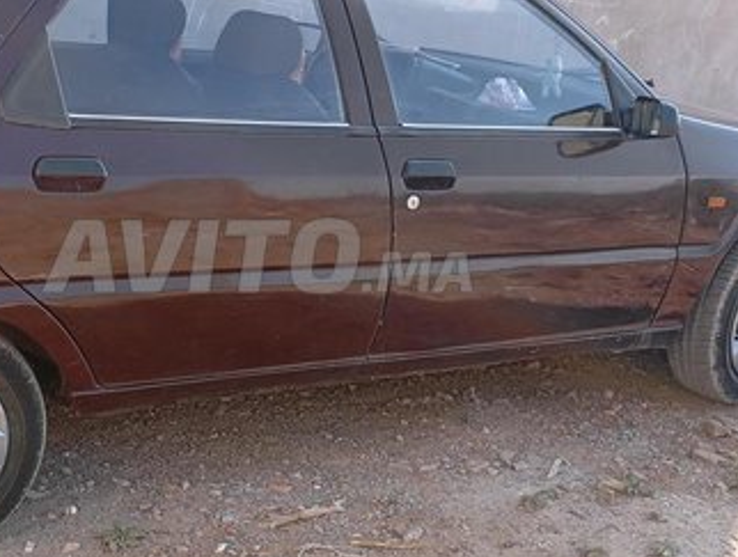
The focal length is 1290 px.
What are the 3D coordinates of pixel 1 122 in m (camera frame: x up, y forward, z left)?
(0.37, 3.02, 0.88)

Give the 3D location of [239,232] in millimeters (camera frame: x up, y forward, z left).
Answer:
(122, 3395, 344)

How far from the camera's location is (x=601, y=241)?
4116mm

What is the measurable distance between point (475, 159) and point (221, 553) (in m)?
1.33

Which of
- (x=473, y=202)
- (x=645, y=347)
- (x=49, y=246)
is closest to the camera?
(x=49, y=246)

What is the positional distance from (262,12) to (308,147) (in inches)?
16.4

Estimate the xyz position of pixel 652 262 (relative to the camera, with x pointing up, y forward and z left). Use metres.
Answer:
(0.05, 4.27, -0.92)

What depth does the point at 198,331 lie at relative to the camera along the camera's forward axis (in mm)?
3453

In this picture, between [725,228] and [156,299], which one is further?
[725,228]

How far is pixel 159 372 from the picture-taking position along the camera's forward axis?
3461 mm

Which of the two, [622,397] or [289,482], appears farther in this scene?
[622,397]

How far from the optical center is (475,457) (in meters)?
4.17

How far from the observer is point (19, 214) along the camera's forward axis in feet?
10.0

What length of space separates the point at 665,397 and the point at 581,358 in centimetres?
38

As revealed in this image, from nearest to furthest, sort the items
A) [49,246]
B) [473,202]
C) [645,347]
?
[49,246] → [473,202] → [645,347]

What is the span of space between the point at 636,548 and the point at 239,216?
4.92 feet

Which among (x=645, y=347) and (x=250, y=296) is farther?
(x=645, y=347)

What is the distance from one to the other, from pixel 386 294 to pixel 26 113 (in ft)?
3.88

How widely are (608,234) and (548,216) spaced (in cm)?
27

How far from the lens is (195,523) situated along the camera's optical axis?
358 centimetres

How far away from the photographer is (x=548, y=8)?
4.02 metres

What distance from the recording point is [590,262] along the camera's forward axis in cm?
412

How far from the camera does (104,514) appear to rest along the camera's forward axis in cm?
357
